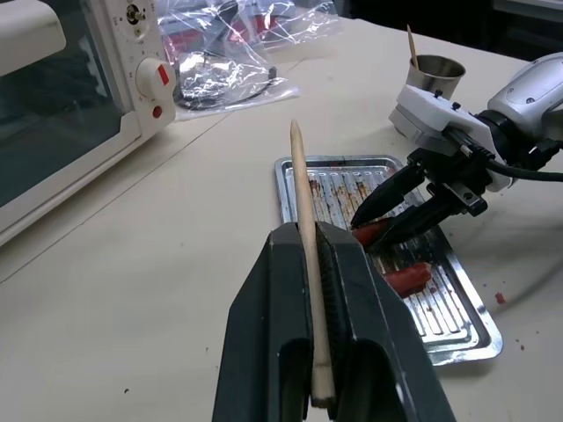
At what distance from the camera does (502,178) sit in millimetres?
242

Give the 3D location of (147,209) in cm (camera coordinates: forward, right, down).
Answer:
(32.3, -12.2, -0.1)

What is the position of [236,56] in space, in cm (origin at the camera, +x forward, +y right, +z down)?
(47.7, -5.8, -21.3)

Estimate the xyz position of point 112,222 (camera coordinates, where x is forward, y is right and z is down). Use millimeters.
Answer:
(311, -149, 11)

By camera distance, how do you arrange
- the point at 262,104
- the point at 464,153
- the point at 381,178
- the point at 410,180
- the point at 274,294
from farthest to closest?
the point at 262,104 → the point at 381,178 → the point at 410,180 → the point at 464,153 → the point at 274,294

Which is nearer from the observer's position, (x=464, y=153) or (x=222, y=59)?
(x=464, y=153)

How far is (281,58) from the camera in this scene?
54.8 centimetres

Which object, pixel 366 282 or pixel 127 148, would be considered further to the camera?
pixel 127 148

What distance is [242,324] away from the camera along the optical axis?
6.4cm

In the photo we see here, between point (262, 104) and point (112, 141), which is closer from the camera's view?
point (112, 141)

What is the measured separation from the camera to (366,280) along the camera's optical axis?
0.228 feet

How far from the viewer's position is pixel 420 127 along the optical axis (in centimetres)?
23.7

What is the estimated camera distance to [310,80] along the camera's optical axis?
1.675ft

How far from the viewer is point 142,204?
328 mm

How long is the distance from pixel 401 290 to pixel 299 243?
0.202 m

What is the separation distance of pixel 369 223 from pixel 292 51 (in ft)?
1.289

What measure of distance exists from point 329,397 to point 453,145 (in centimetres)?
21.5

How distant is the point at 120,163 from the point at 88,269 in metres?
0.131

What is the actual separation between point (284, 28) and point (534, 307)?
489 mm

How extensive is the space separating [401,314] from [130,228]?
28.7 cm

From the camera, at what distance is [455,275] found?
273 millimetres

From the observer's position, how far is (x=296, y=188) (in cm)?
11.5

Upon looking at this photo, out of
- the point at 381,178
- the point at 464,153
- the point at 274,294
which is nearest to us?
the point at 274,294
